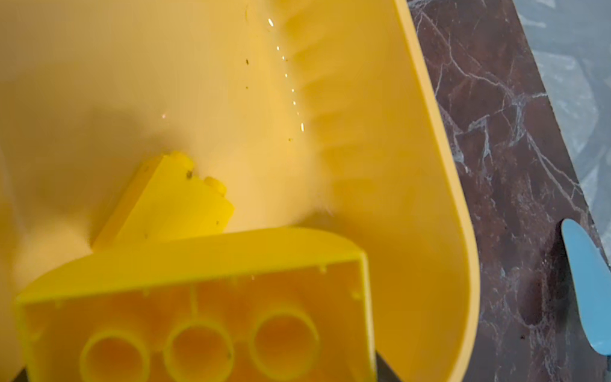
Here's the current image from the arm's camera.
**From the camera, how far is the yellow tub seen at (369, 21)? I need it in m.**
0.169

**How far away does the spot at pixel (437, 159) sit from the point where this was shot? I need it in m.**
0.175

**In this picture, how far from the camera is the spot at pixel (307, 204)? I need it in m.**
0.213

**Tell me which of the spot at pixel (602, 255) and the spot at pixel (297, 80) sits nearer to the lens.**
spot at pixel (297, 80)

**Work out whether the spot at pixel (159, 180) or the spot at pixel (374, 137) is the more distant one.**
spot at pixel (374, 137)

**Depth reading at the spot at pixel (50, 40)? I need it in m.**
0.133

